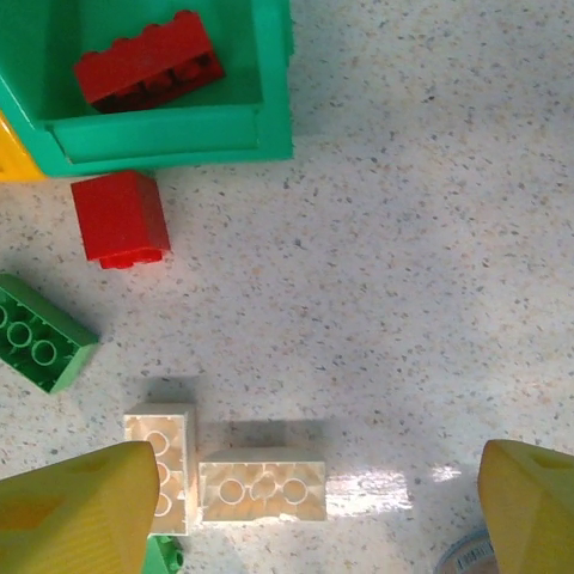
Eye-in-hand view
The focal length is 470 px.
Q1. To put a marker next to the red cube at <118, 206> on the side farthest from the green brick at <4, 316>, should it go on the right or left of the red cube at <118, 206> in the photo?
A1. right

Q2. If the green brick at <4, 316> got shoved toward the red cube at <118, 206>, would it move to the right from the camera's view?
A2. yes

